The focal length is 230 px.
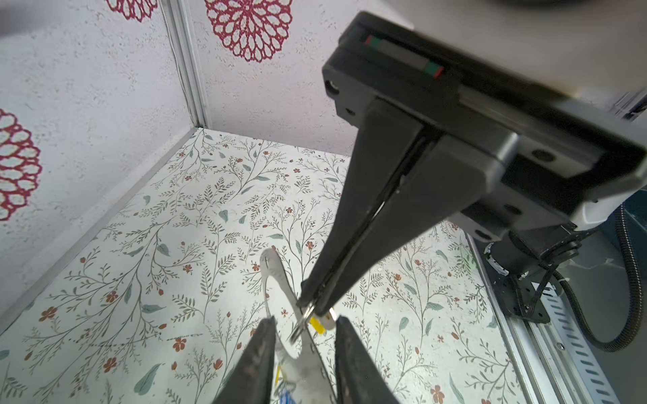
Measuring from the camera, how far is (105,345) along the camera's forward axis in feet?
0.996

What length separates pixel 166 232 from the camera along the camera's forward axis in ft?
1.397

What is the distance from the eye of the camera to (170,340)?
0.314 meters

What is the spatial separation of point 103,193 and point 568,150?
631 mm

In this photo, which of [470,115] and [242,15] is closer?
[470,115]

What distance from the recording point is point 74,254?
395 millimetres

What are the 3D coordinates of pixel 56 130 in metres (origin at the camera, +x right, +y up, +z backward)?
(-0.403, 0.107, -0.369)

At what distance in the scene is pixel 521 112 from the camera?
2.80 inches

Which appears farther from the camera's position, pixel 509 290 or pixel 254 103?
pixel 254 103

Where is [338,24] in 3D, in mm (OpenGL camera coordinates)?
(77, 370, -508)

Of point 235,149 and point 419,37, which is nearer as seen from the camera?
point 419,37

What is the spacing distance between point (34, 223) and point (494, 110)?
57.2 centimetres

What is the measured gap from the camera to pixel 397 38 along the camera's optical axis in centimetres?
8.3

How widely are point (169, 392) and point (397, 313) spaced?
1.081ft

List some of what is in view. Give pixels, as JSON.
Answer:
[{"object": "keyring", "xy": [303, 360]}, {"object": "small silver split ring", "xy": [305, 316]}]

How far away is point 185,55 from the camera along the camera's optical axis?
1.942ft

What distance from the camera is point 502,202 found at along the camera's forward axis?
9.2 cm

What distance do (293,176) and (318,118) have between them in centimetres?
20.6
